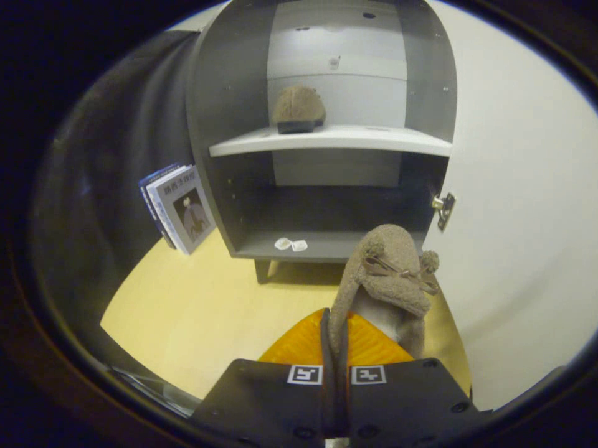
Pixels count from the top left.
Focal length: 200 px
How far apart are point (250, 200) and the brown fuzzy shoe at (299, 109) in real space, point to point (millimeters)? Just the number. 238
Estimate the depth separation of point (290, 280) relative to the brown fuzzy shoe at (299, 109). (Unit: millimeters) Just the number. 209
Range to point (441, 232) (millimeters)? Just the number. 234
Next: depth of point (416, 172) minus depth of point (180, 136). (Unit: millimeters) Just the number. -319
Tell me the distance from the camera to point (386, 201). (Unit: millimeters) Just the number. 453
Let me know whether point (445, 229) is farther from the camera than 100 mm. yep
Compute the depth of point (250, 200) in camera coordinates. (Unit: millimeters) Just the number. 413
